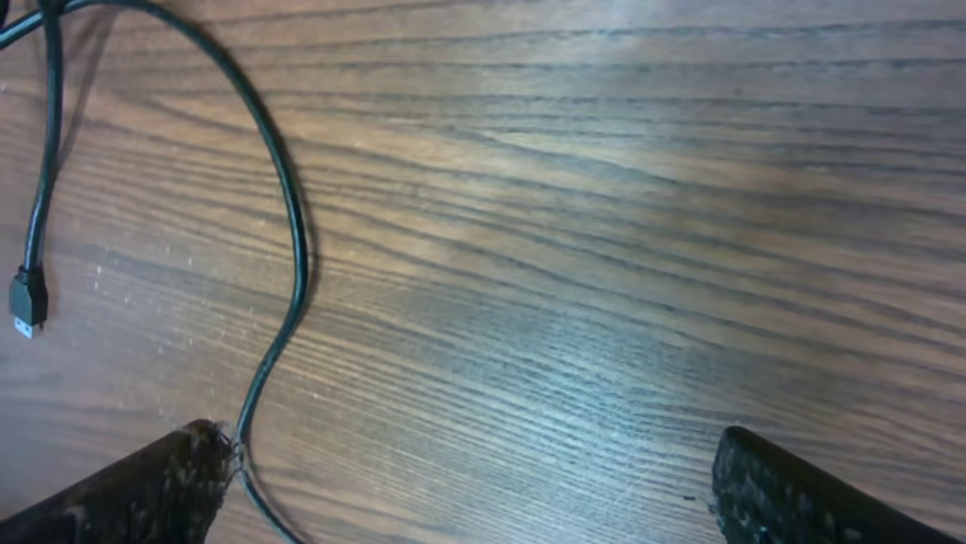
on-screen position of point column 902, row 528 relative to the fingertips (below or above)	below
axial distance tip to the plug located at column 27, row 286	15.5cm
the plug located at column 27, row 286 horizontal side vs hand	left
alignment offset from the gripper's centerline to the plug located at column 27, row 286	23.8cm to the left and 4.3cm down
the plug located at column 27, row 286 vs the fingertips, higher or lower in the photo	higher
